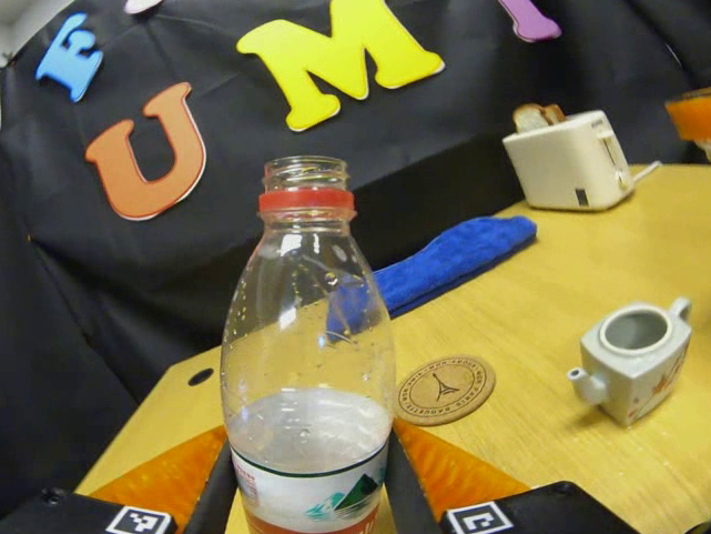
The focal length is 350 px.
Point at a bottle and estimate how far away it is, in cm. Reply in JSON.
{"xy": [310, 355], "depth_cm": 9.4}
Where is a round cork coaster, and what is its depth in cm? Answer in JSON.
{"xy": [447, 389], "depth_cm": 26.9}
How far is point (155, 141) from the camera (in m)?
0.626
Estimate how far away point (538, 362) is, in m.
0.241
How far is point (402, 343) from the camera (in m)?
0.384
